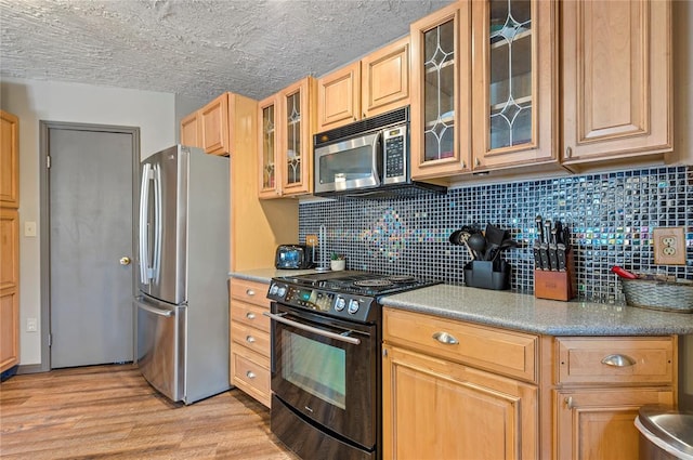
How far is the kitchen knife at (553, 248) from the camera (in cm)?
149.0
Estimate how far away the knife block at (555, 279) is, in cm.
150.5
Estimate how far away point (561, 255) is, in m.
1.48
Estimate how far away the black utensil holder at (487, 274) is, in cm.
177.2
